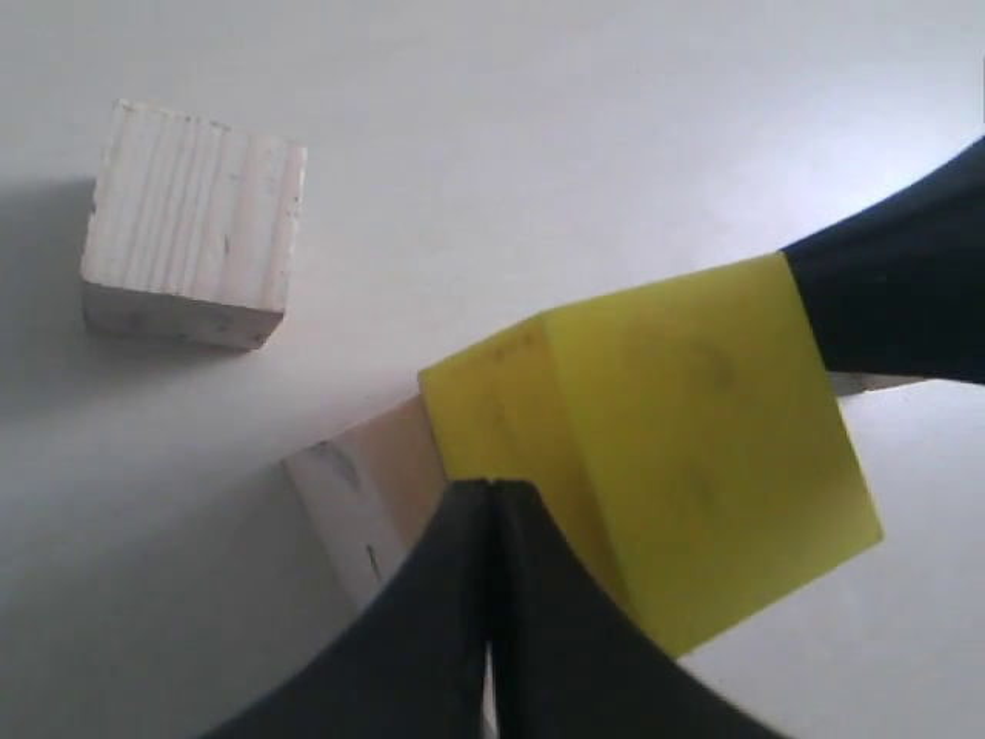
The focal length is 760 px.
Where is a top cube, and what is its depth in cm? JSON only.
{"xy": [196, 203], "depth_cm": 19.6}
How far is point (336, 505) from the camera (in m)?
0.203
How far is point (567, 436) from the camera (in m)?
0.121
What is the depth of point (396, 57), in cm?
29.2
